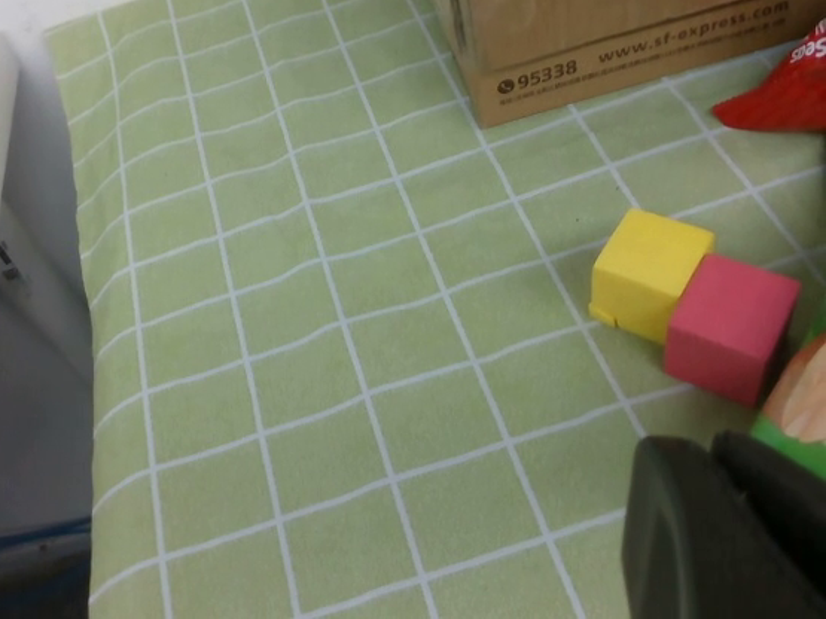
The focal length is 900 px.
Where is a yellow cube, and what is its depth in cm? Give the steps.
Position in the image: (645, 265)
Endpoints: (617, 326), (672, 221)
Size in pixels = sqrt((672 - 617)^2 + (326 - 221)^2) = 119 px
Actual size ≈ 4.8 cm
Depth = focal length * actual size / size in pixels = 900 * 4.8 / 119 = 36.3 cm
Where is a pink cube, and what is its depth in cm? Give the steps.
Position in the image: (728, 325)
Endpoints: (704, 387), (751, 264)
Size in pixels = sqrt((751 - 704)^2 + (387 - 264)^2) = 132 px
Actual size ≈ 5.0 cm
Depth = focal length * actual size / size in pixels = 900 * 5.0 / 132 = 34.1 cm
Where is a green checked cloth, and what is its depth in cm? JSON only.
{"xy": [368, 411], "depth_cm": 37.7}
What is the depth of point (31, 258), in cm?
68.3
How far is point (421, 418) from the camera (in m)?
0.370
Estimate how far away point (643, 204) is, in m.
0.417
